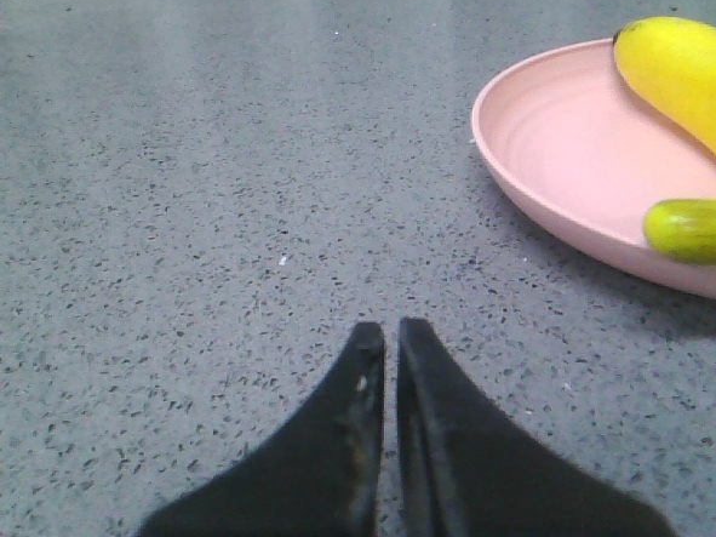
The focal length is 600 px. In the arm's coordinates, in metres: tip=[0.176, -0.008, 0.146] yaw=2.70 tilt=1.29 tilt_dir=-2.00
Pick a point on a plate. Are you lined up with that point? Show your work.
Plate: at (568, 156)
Spot straight below the gripper: (386, 505)
Error right in the image ≈ 0.080 m
Error up in the image ≈ 0.157 m
Image right, in the arm's axes = (cos(yaw), sin(yaw)) = (cos(2.70), sin(2.70)) = (-0.904, 0.427)
Image up, in the arm's axes = (-sin(yaw), cos(yaw)) = (-0.427, -0.904)
Move = error right × image right + error up × image up = 0.080 × (-0.904, 0.427) + 0.157 × (-0.427, -0.904) = (-0.139, -0.108) m
Target = tip + move = (0.176, -0.008) + (-0.139, -0.108) = (0.037, -0.116) m
Length of the move = √((-0.139)² + (-0.108)²) = 0.176 m
Lined up (within 0.02 m)? 0.176 ≥ 0.02, so no
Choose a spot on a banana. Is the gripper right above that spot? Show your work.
Banana: at (714, 102)
Spot straight below the gripper: (386, 505)
Error right in the image ≈ 0.126 m
Error up in the image ≈ 0.141 m
Image right, in the arm's axes = (cos(yaw), sin(yaw)) = (cos(2.70), sin(2.70)) = (-0.904, 0.427)
Image up, in the arm's axes = (-sin(yaw), cos(yaw)) = (-0.427, -0.904)
Move = error right × image right + error up × image up = 0.126 × (-0.904, 0.427) + 0.141 × (-0.427, -0.904) = (-0.174, -0.074) m
Target = tip + move = (0.176, -0.008) + (-0.174, -0.074) = (0.002, -0.082) m
Length of the move = √((-0.174)² + (-0.074)²) = 0.189 m
Lined up (within 0.02 m)? 0.189 ≥ 0.02, so no
